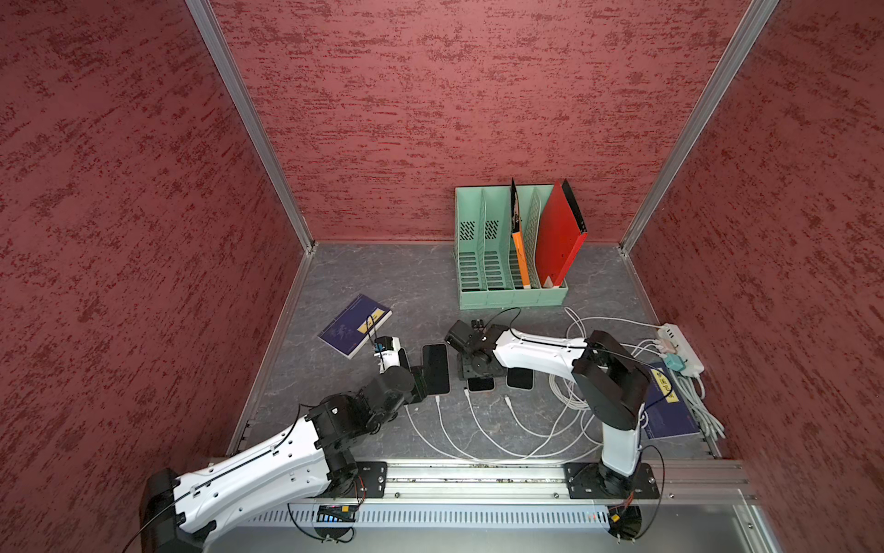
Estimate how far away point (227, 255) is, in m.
0.828
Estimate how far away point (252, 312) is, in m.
0.933
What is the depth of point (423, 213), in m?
1.169
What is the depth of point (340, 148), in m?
0.980
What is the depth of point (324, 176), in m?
1.053
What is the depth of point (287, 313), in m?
1.094
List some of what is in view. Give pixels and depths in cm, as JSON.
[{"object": "white power strip", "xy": [693, 367], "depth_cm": 90.0}, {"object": "orange folder", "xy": [515, 210], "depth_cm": 89.9}, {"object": "red folder", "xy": [556, 233], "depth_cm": 99.9}, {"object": "green file organizer", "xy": [488, 270], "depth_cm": 115.4}]
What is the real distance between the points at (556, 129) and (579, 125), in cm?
6.0
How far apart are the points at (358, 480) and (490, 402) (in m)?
0.356
